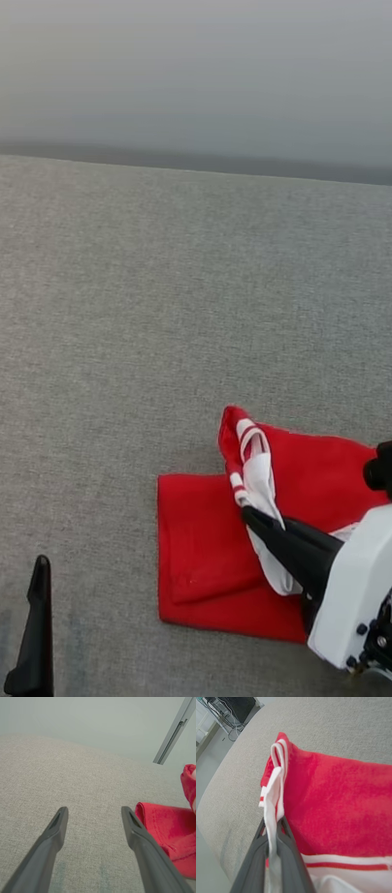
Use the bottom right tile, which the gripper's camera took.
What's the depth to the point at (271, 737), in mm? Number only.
334

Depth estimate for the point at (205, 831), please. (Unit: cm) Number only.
30.7

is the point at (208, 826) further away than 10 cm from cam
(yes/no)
yes

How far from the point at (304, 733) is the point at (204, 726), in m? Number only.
2.318

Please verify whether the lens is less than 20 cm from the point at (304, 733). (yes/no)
no

